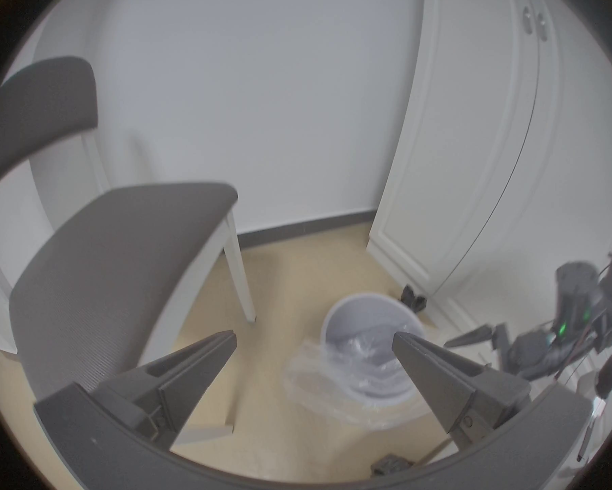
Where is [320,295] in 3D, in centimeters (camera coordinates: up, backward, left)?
(-19.2, -64.8, -5.5)

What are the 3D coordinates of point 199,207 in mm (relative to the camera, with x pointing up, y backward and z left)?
(52, -215, 146)

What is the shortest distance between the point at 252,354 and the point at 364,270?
0.563 meters

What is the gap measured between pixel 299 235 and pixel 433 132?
2.378ft

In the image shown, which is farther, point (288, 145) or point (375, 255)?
point (375, 255)

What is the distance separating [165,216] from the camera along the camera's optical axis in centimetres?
19.0

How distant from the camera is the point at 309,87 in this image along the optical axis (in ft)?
1.605

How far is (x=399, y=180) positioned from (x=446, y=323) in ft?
1.891

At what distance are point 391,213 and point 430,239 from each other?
197 millimetres

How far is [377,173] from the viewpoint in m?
0.866

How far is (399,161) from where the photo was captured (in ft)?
1.866

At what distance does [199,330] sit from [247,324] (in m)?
0.163

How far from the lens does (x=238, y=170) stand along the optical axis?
0.584m

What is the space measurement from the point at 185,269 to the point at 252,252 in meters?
0.657

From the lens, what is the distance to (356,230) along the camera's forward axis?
1.015 metres

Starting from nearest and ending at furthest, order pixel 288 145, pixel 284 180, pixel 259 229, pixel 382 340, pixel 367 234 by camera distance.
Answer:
pixel 382 340 → pixel 288 145 → pixel 284 180 → pixel 259 229 → pixel 367 234

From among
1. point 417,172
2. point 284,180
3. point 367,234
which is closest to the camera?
point 417,172

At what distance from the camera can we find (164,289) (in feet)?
0.404

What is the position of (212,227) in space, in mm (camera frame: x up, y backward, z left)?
(23, -208, 119)

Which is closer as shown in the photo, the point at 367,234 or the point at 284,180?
the point at 284,180

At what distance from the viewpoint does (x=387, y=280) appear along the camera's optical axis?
0.729 meters

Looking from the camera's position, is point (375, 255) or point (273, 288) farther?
point (375, 255)

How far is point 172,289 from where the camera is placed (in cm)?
13.2
